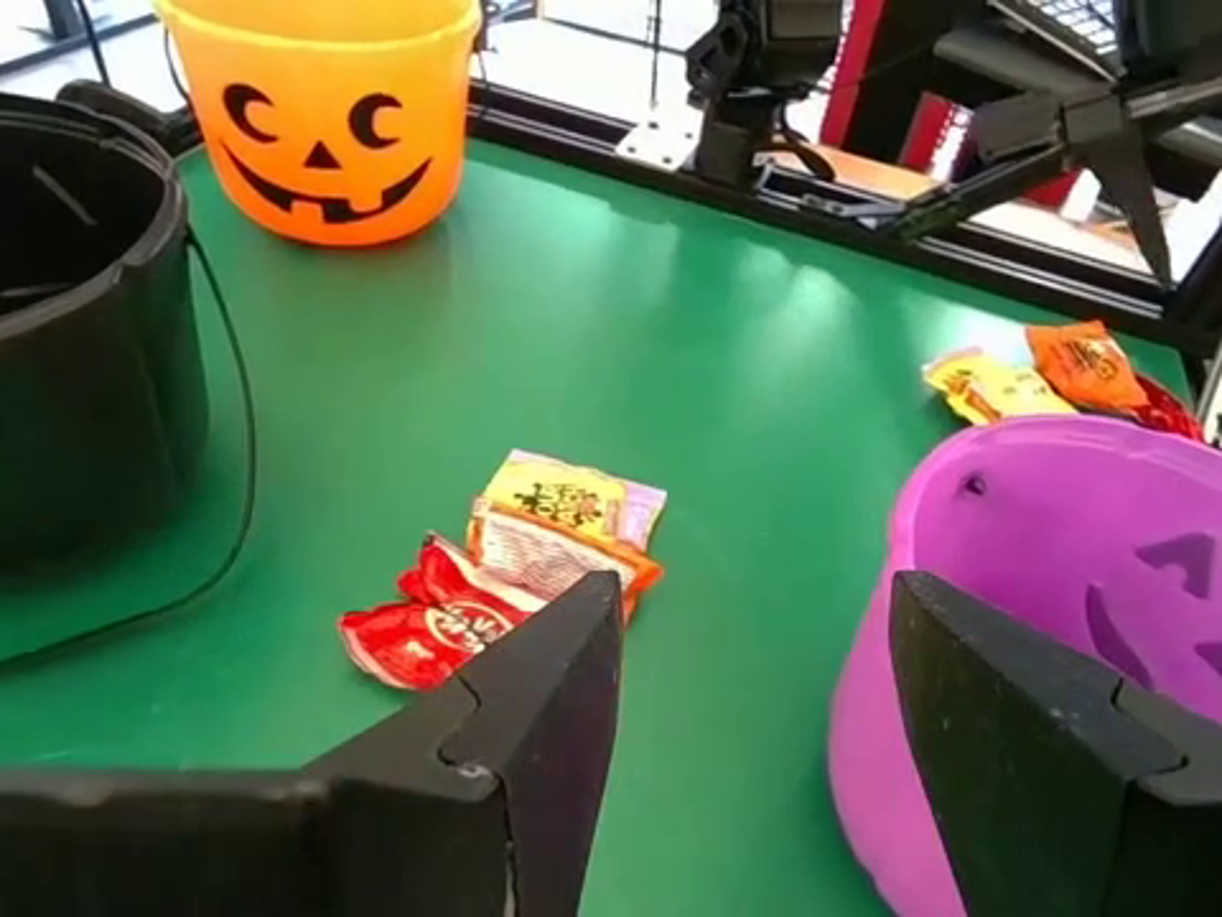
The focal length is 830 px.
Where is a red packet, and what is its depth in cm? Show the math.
Location: (418, 638)
Edge pixels: (372, 674), (483, 573)
Apparent size = sqrt((483 - 372)^2 + (674 - 573)^2) = 150 px
Physical size: about 5.8 cm
Distance = focal length * physical size / apparent size = 830 * 5.8 / 150 = 32.1 cm
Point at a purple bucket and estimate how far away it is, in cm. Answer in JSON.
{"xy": [1136, 543], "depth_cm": 31.4}
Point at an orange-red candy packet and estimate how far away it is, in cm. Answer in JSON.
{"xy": [1080, 357], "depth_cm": 51.6}
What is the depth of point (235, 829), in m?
0.035
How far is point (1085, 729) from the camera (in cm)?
6.4
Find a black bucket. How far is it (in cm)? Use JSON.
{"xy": [16, 340], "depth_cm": 24.0}
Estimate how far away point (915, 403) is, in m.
0.501
